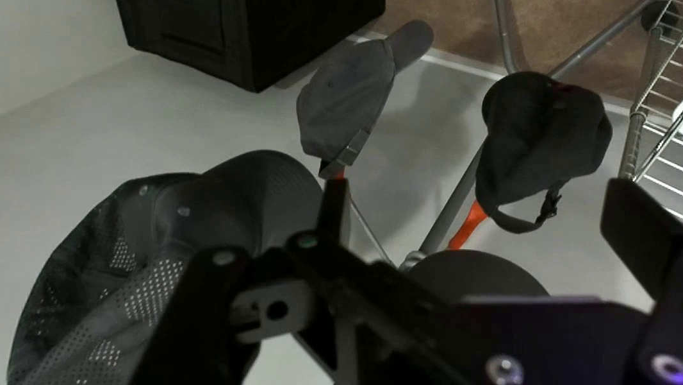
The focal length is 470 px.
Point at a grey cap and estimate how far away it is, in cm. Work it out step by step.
Location: (345, 95)
Edges: (322, 65), (383, 106)
Size in pixels = √((383 - 322)² + (106 - 65)²) = 73 px
Real size ≈ 9.7 cm
Depth = focal length × real size / size in pixels = 470 × 9.7 / 73 = 62.5 cm
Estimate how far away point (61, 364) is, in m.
0.327
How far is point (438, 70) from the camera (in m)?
1.639
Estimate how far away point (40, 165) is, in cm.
113.2
